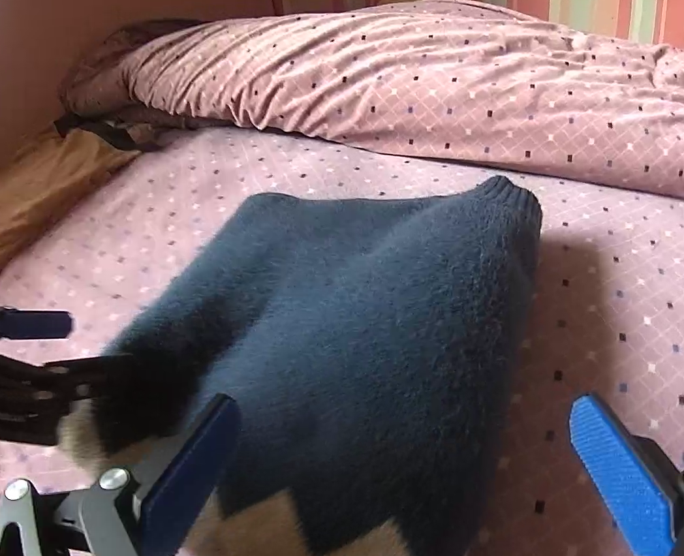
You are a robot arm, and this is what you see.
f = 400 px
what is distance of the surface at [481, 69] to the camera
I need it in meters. 0.468 m
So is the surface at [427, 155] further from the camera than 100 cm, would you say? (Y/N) N
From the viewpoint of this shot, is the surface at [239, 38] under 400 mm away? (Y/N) N
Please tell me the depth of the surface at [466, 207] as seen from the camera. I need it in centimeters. 27.9 cm
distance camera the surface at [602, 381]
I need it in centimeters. 23.6 cm
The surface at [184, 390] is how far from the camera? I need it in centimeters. 20.9 cm
